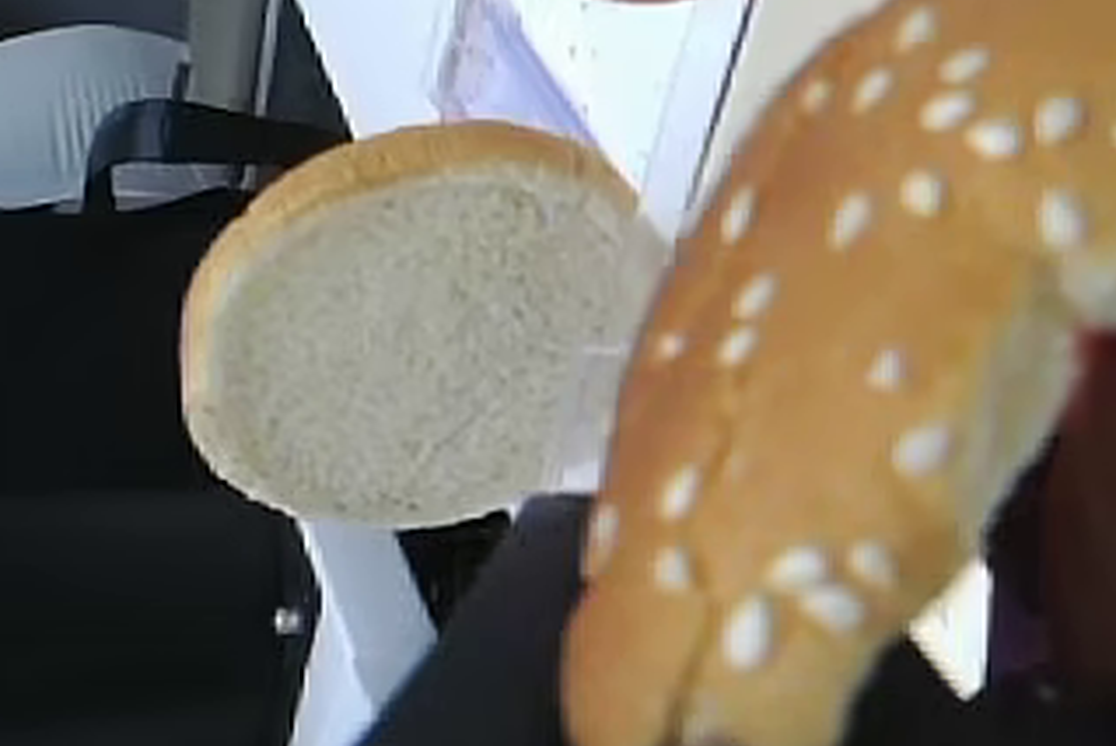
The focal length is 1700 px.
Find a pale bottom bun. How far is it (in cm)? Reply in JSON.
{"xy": [407, 313], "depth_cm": 28.8}
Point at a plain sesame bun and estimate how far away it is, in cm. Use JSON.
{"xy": [974, 190], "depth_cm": 7.9}
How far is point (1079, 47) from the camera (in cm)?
8.0
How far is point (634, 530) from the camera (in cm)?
8.3
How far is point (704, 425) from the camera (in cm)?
8.2
